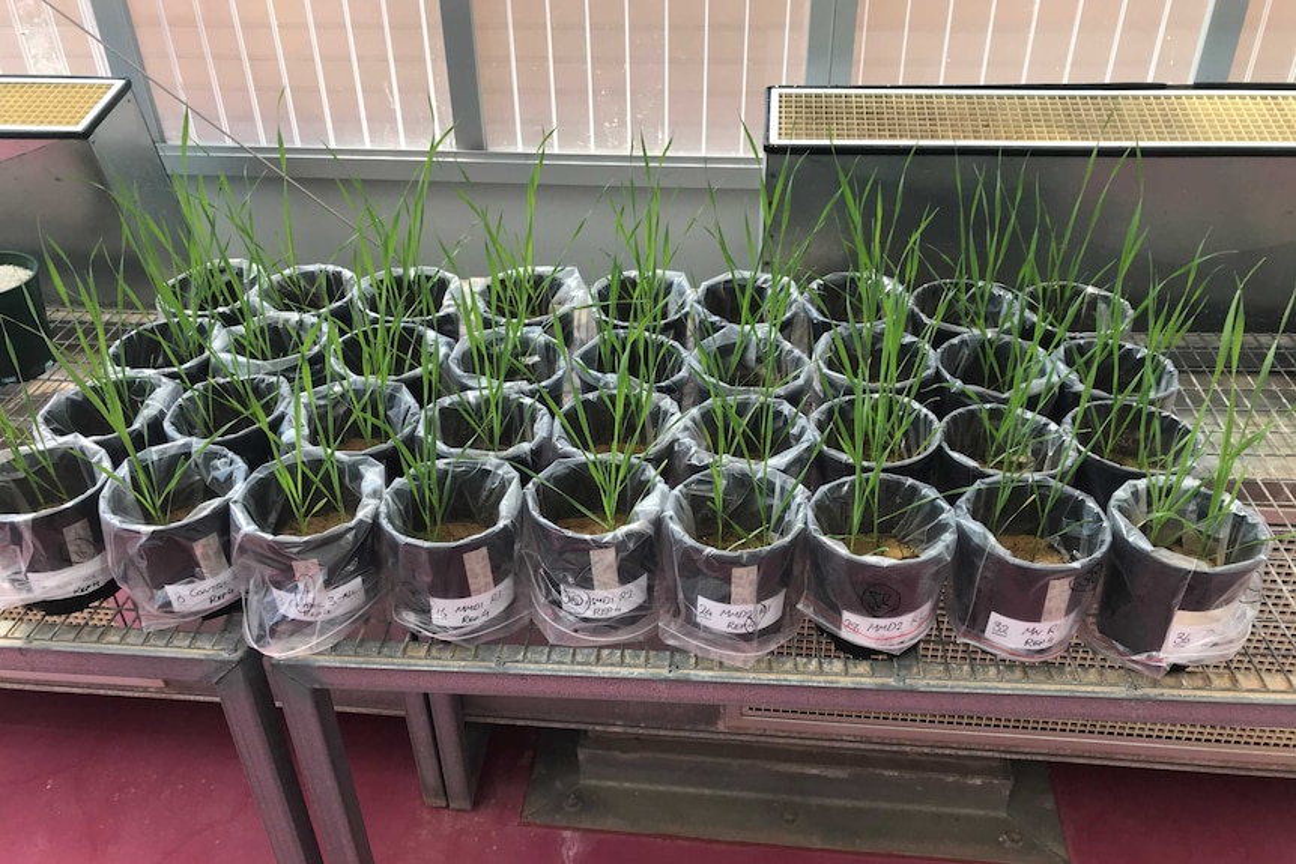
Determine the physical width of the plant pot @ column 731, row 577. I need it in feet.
0.5 feet
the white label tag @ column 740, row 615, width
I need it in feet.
I'd put it at 0.3 feet.
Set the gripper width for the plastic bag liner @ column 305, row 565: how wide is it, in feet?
Somewhere near 0.5 feet.
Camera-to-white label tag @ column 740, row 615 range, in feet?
It's roughly 4.6 feet from the lens.
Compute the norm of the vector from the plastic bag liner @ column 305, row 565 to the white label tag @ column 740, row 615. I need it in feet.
Looks like 1.5 feet.
